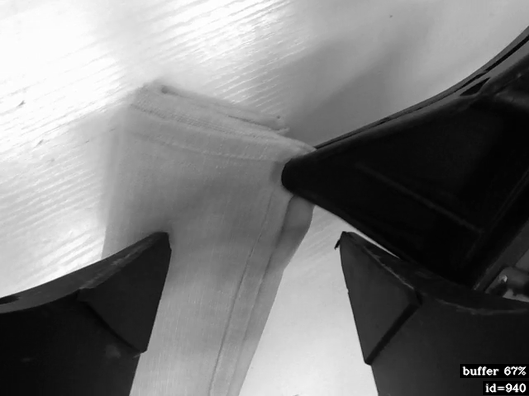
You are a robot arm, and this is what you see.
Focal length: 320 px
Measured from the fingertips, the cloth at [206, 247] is 3 centimeters away.
